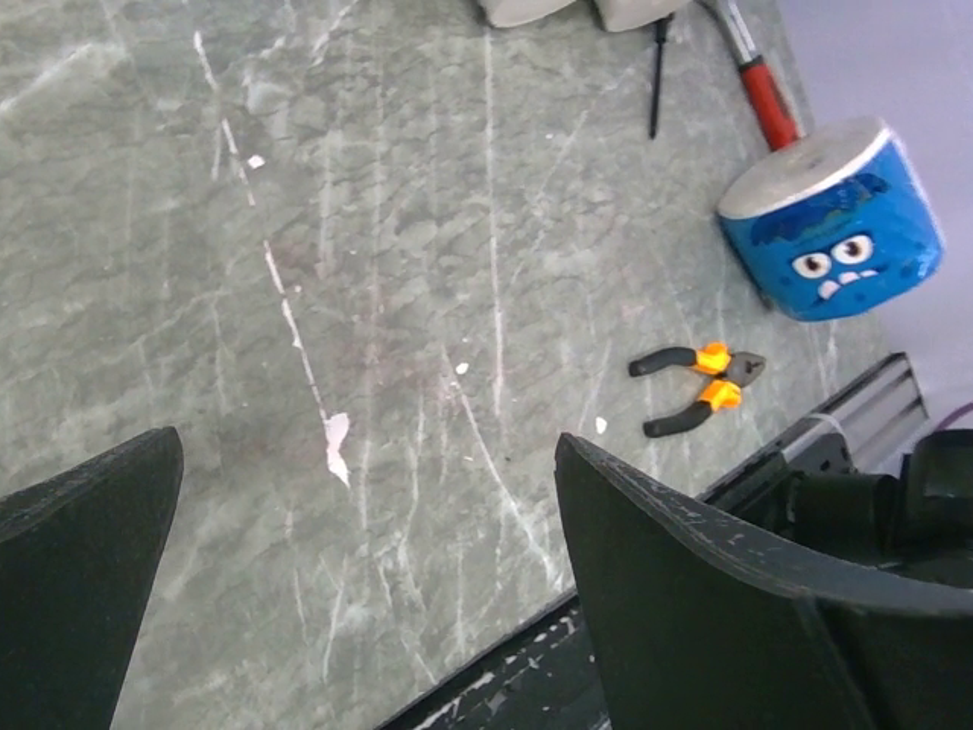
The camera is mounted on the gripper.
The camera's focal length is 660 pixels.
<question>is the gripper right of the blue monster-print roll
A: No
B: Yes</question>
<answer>A: No</answer>
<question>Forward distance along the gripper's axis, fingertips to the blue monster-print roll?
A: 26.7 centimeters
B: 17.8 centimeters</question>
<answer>A: 26.7 centimeters</answer>
